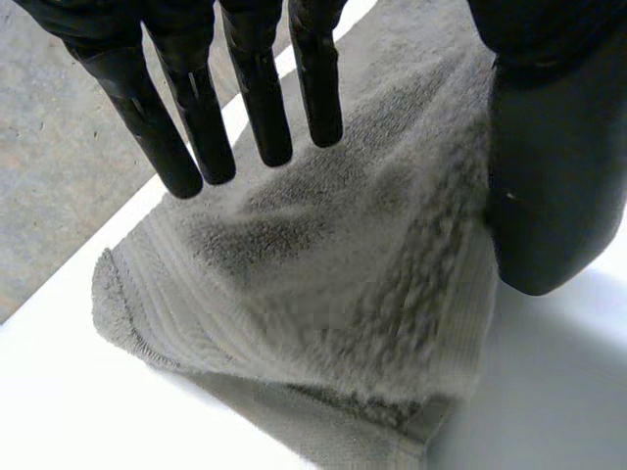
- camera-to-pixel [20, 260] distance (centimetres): 56.0
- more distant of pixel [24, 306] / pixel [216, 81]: pixel [216, 81]
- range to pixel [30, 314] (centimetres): 50.0
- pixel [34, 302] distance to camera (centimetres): 52.6
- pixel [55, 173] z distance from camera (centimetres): 55.4
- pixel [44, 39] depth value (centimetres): 51.0
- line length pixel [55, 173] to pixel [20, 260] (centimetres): 13.9
